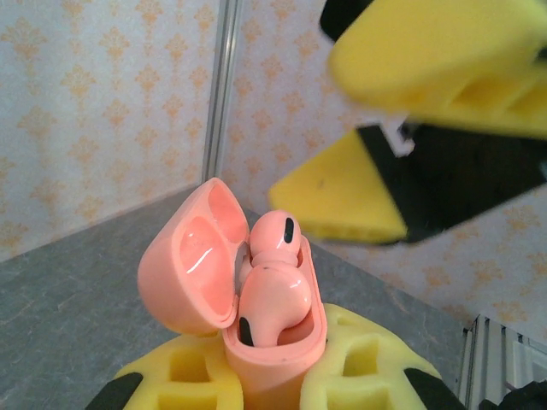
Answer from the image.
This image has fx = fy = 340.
what's the real distance the coral charging case near 279,363 to the surface at 143,201
Round it.

Approx. 32 inches.

Which of the surface at 143,201 and the coral charging case near 279,363 is at the front, depth-wise?

The coral charging case near 279,363.

I want to know how far the surface at 449,222 is from the camera. Round it.

Approx. 6 inches.

What is the distance between the camera and the surface at 283,90? Round it.

Approx. 30 inches.

